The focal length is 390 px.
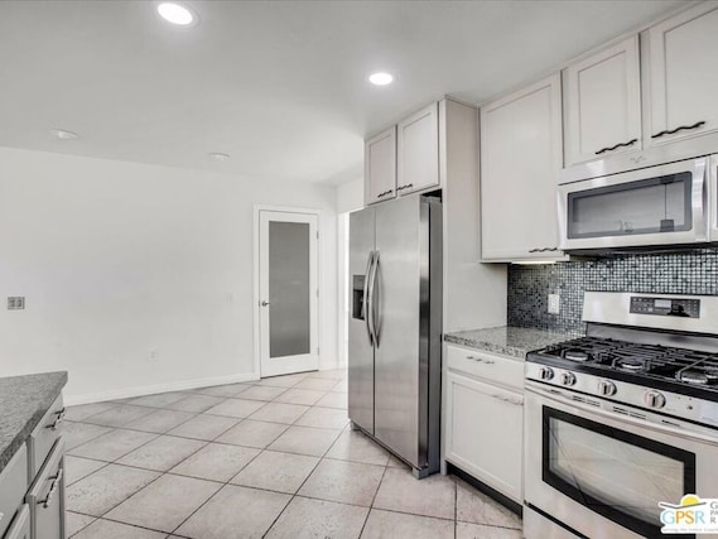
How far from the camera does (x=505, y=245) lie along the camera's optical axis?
2435mm

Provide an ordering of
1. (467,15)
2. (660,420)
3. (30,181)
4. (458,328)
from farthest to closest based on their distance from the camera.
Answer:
1. (30,181)
2. (458,328)
3. (467,15)
4. (660,420)

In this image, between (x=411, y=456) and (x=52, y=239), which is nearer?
(x=411, y=456)

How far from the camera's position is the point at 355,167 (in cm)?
431

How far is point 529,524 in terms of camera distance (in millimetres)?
1862

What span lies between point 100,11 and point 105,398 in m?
3.62

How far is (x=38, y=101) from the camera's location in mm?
2697

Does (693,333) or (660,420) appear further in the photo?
(693,333)

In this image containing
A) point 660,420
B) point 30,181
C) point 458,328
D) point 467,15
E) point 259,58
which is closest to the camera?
point 660,420

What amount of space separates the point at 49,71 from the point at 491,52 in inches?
97.8

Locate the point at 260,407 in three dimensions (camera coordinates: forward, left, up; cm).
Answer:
(384, 96, -134)

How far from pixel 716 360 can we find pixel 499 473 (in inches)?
45.4

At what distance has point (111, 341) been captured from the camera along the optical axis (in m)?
4.08

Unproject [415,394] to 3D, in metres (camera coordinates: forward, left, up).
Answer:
(2.46, -0.36, -0.79)

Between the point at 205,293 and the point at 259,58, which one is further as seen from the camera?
the point at 205,293

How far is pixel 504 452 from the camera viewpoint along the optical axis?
2.07 meters

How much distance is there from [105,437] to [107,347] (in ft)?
3.87

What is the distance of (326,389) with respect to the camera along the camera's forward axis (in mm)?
4389

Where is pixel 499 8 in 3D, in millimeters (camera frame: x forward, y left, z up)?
(1690, -615, 1144)

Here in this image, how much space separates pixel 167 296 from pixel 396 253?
2.93 meters

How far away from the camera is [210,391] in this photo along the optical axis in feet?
14.1

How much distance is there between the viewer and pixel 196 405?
12.7 ft

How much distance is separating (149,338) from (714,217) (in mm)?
4663
